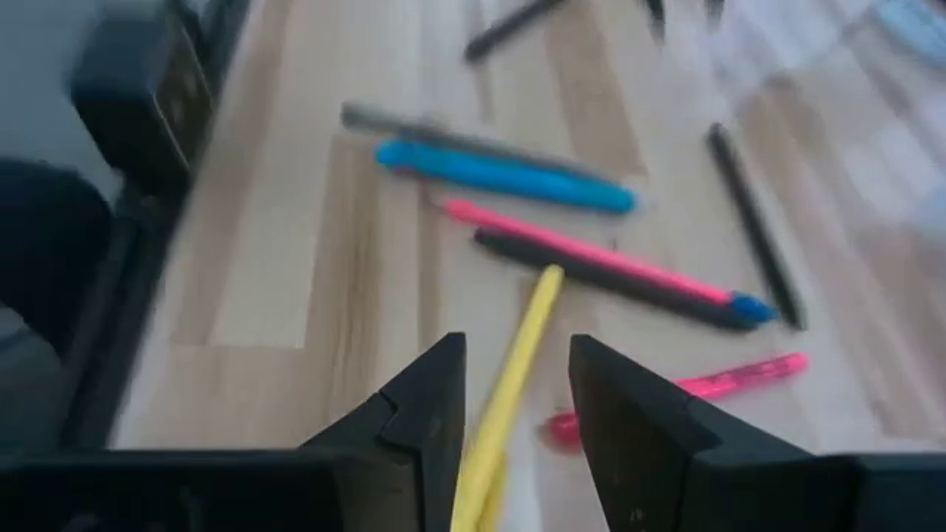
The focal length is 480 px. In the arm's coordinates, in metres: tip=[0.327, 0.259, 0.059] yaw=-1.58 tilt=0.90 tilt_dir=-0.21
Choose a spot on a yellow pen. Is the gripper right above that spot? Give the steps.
Yellow pen: at (510, 371)
Going straight down, the gripper lands at: (449, 426)
Gap right in the image ≈ 0.024 m
Gap up in the image ≈ 0.021 m
Image right, in the arm's axes = (cos(yaw), sin(yaw)) = (cos(-1.58), sin(-1.58)) = (-0.009, -1.000)
Image up, in the arm's axes = (-sin(yaw), cos(yaw)) = (1.000, -0.009)
Move = gap right * image right + gap up * image up = 0.024 * (-0.009, -1.000) + 0.021 * (1.000, -0.009) = (0.021, -0.024) m
Goal = tip + move = (0.327, 0.259) + (0.021, -0.024) = (0.348, 0.235) m
Distance to move = sqrt(0.021^2 + (-0.024)^2) = 0.032 m
Lined up (within 0.02 m)? 0.032 >= 0.02, so no
